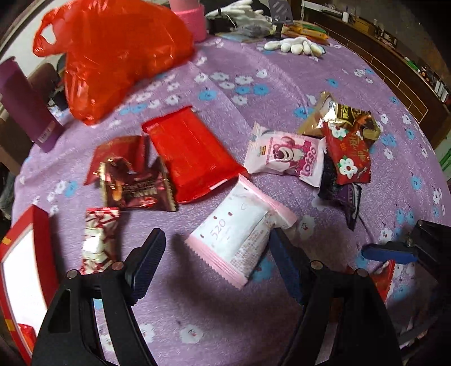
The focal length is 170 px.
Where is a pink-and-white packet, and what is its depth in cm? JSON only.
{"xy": [240, 234], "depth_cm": 11.6}
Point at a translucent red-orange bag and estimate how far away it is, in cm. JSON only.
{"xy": [118, 53], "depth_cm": 17.2}
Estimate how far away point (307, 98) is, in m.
0.19
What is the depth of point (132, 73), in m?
0.21
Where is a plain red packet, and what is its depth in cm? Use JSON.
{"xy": [192, 158], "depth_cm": 14.5}
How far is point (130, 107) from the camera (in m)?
0.21
